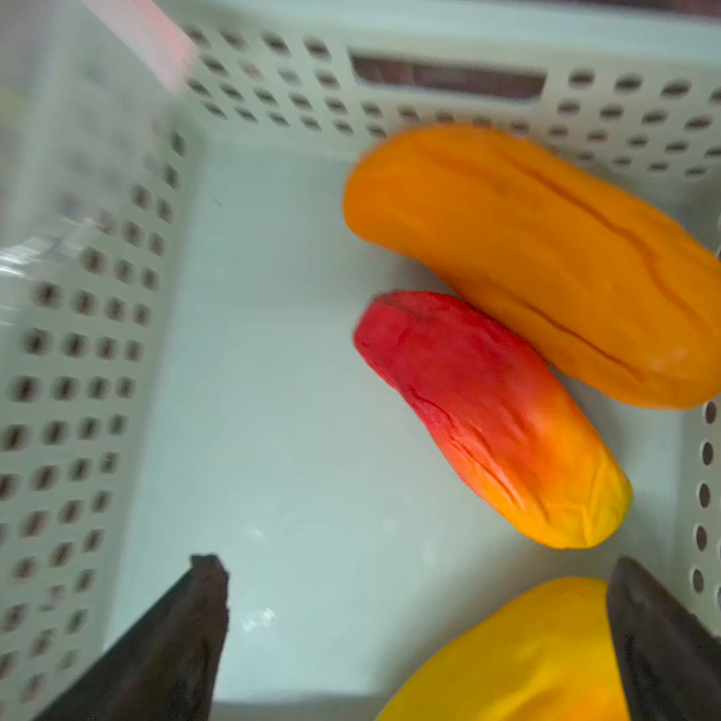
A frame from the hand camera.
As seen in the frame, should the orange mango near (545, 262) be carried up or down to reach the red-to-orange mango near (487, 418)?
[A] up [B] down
B
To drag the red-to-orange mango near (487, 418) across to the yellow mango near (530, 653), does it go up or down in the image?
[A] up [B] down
B
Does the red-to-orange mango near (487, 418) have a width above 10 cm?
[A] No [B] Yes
A
